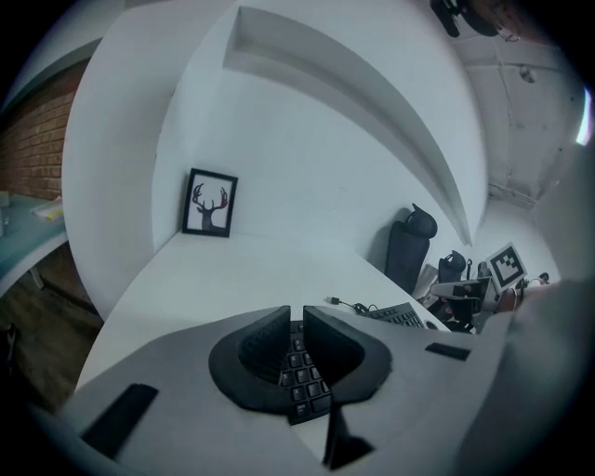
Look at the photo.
What's the distance from my viewpoint to the spot at pixel (305, 201), in millimeters? Roughly is fine. Answer in a sentence.

The distance from the camera to the spot at pixel (305, 201) is 530 mm.

Give the depth of the spot at pixel (183, 204) relative to the camera. In millimeters, please. Roughly is fine. Answer in a sentence.

The spot at pixel (183, 204) has a depth from the camera of 358 mm.

is the spot at pixel (259, 250) behind the spot at pixel (261, 214) depth-wise
(yes/no)

No

Range to the spot at pixel (233, 153), in millimeters? Roughly is fine. Answer in a sentence.

From the lens, the spot at pixel (233, 153) is about 385 mm away.

Range to the spot at pixel (323, 265), in millimeters? Roughly is fine. Answer in a sentence.

Along the camera's viewing axis, the spot at pixel (323, 265) is 466 mm out.

Say the depth of the spot at pixel (295, 156). In millimeters, please. Roughly is fine. Answer in a sentence.

The spot at pixel (295, 156) has a depth from the camera of 453 mm.

Measure the straight-line distance from the spot at pixel (233, 153) to the spot at pixel (183, 204). In millimeters, please. Roughly is fine. Answer in a sentence.

The direct distance between the spot at pixel (233, 153) and the spot at pixel (183, 204) works out to 226 mm.

